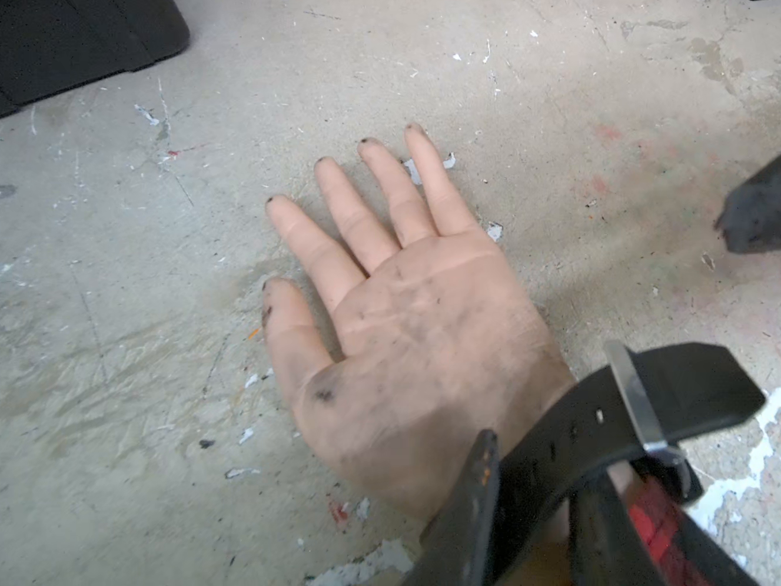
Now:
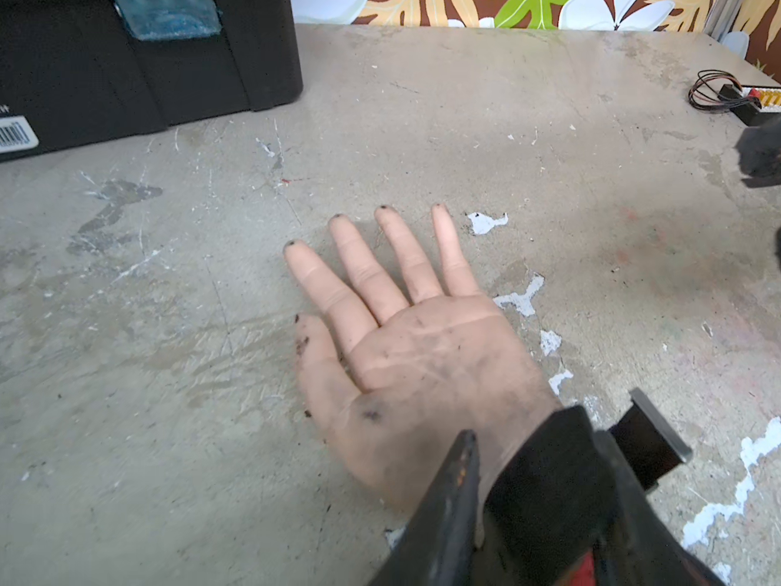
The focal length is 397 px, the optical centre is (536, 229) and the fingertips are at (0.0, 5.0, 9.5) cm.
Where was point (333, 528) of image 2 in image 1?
[238, 584]
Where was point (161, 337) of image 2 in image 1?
[15, 373]
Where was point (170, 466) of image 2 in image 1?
[28, 537]
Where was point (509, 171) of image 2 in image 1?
[455, 100]
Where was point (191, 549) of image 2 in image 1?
out of view
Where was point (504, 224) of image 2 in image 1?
[450, 167]
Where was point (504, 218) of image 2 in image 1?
[450, 159]
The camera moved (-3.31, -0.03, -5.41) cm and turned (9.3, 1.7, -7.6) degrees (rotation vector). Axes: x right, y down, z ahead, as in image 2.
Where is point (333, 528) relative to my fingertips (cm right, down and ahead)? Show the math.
Same point in image 1: (238, 584)
Lens distortion: small
Without the rotation = (238, 584) rotated by (-9.3, -1.7, 7.6) degrees = (104, 677)
Shift in x = 104 - 333 = -229 px
Pixels from centre = 104 - 536 = -432 px
Depth = (focal length * move right - pixels from centre * move ahead) / shift = (397 * (-3.31) - (-432) * (-5.41)) / (-229) = (-1314.07 - 2337.12) / (-229) = -3651.19 / (-229) = 15.9 cm
Right of the camera ~ -8.2 cm
Down from the camera ~ 11.3 cm
Offset = (right, down, depth) - fingertips = (-8.2, 11.3, 15.9) - (0.0, 5.0, 9.5) = (-8.2, 6.3, 6.4) cm
Between the fingers? no
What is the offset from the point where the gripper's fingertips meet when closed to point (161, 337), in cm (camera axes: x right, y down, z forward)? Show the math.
Same point in image 1: (15, 373)
Lens distortion: small
Without the rotation = (15, 373) rotated by (-9.3, -1.7, 7.6) degrees = (-74, 378)
Shift in x = -74 - 161 = -235 px
Pixels from centre = -74 - 536 = -610 px
Depth = (focal length * move right - pixels from centre * move ahead) / shift = (397 * (-3.31) - (-610) * (-5.41)) / (-235) = (-1314.07 - 3300.1) / (-235) = -4614.17 / (-235) = 19.6 cm
Right of the camera ~ -18.6 cm
Down from the camera ~ 5.0 cm
Offset = (right, down, depth) - fingertips = (-18.6, 5.0, 19.6) - (0.0, 5.0, 9.5) = (-18.6, 0.0, 10.1) cm
Between the fingers? no
